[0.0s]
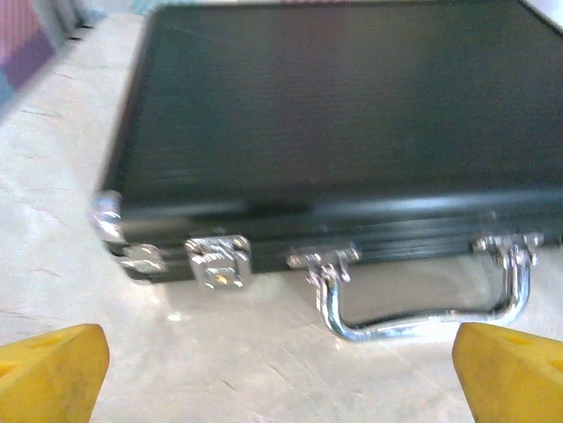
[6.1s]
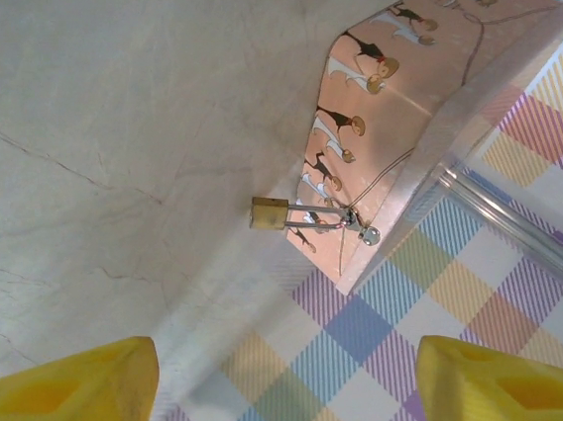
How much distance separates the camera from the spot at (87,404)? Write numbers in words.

six centimetres

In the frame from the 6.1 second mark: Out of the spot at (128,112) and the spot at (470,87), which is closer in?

the spot at (128,112)

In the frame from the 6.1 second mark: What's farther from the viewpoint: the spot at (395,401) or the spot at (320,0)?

the spot at (395,401)

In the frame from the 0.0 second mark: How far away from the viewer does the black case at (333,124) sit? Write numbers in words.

seventeen centimetres

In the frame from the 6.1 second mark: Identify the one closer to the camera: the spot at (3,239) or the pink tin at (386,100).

the spot at (3,239)

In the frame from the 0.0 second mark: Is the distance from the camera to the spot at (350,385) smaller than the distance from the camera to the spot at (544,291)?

yes

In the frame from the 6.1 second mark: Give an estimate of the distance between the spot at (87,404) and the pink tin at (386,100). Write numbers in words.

nineteen centimetres

